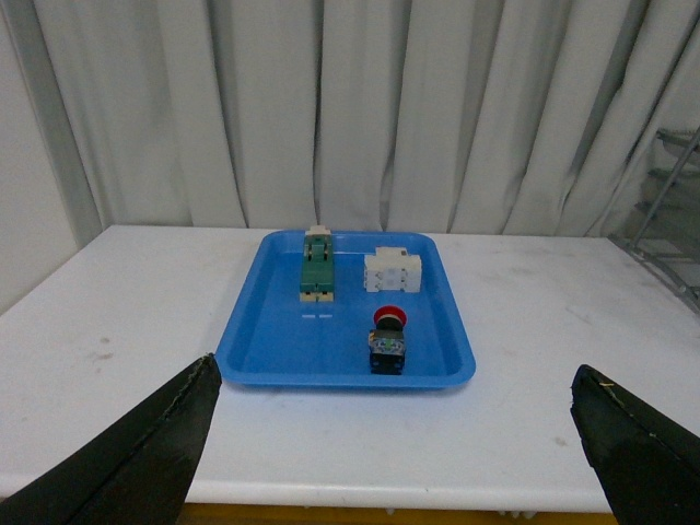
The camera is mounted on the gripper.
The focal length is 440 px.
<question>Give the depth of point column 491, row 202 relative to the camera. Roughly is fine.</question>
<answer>72 centimetres</answer>
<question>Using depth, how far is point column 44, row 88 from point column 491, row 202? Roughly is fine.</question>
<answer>69 centimetres</answer>
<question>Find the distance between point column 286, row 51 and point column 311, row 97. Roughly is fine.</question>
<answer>7 centimetres</answer>
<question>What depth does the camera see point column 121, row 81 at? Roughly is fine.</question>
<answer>61 centimetres</answer>
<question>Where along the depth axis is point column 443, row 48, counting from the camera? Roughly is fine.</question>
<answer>58 centimetres</answer>
